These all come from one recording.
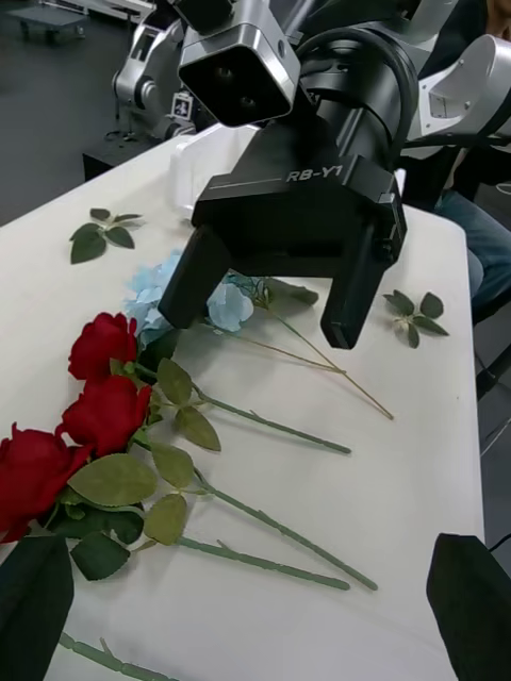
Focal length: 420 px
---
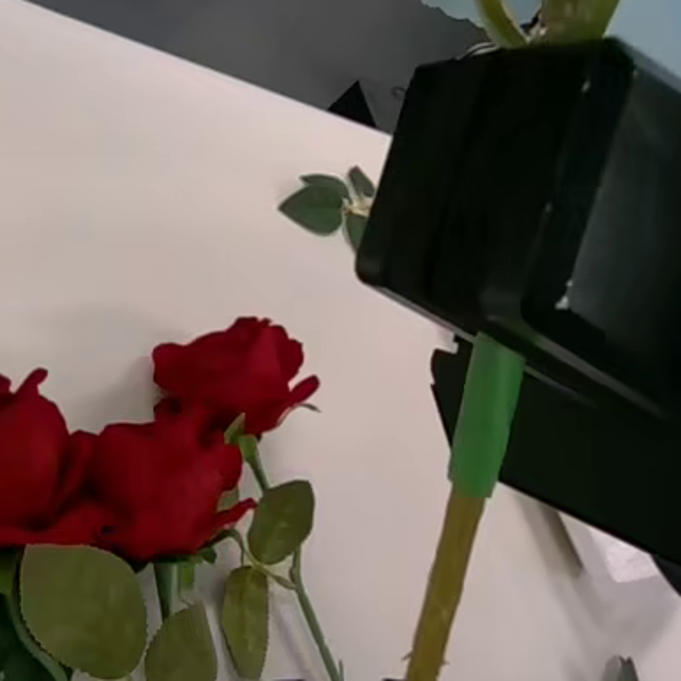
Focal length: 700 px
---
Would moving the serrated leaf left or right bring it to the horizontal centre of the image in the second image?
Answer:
right
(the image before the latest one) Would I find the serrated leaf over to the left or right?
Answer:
left
